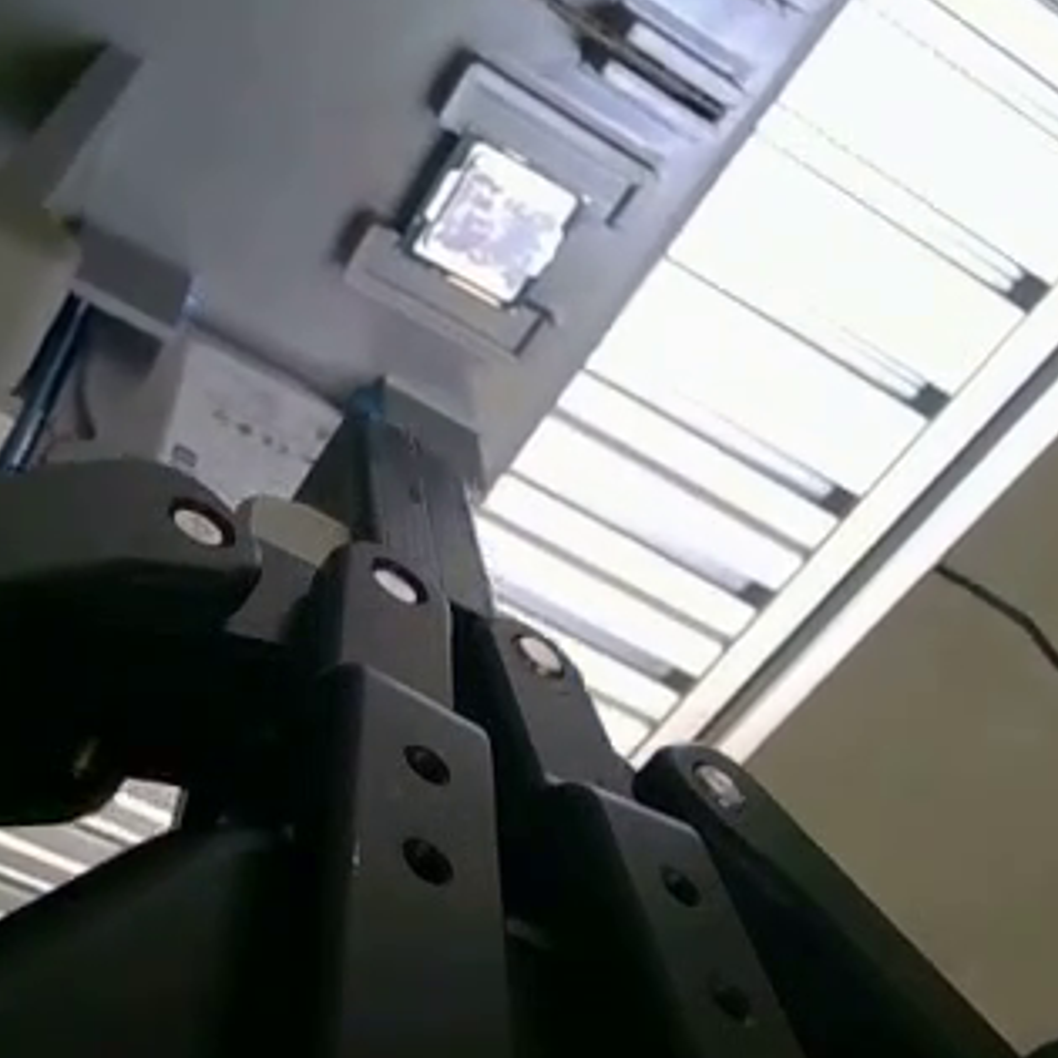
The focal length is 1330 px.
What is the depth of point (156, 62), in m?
0.33
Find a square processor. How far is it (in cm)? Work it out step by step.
Pixel: (495, 219)
Endpoints: (457, 283), (530, 166)
Span in pixels = √((530 − 457)² + (283 − 166)²) = 138 px
True span ≈ 3.5 cm
Distance = focal length × true span / span in pixels = 1330 × 3.5 / 138 = 33.7 cm
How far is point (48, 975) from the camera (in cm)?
7.0
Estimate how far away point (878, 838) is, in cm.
152.1
